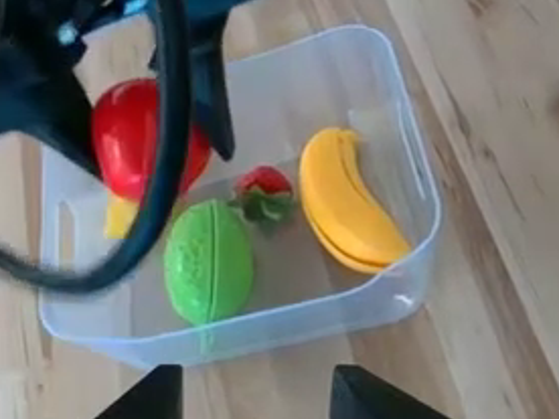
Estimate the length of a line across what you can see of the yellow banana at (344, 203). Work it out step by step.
Actual span ≈ 3.7 cm
Edges: (308, 222), (371, 190)
Span in pixels = √((371 − 308)² + (222 − 190)²) = 71 px
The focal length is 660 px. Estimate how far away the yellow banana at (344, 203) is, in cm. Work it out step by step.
Distance = focal length × actual span ÷ span in pixels = 660 × 3.7 ÷ 71 = 34.4 cm
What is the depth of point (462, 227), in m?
0.345
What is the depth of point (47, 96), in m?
0.225
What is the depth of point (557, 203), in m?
0.331
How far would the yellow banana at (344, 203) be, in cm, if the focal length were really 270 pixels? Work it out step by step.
Distance = focal length × actual span ÷ span in pixels = 270 × 3.7 ÷ 71 = 14.1 cm
